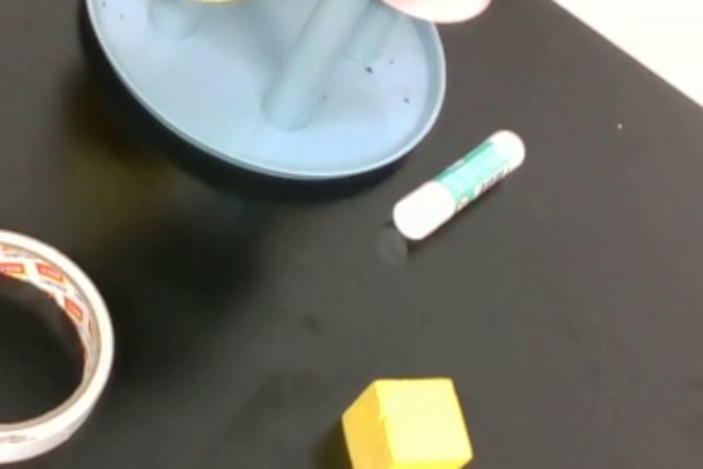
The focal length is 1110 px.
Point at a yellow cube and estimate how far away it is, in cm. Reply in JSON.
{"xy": [408, 440], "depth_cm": 45.4}
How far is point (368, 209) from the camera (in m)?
0.556
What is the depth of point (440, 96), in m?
0.600
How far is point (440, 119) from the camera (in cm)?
60.6
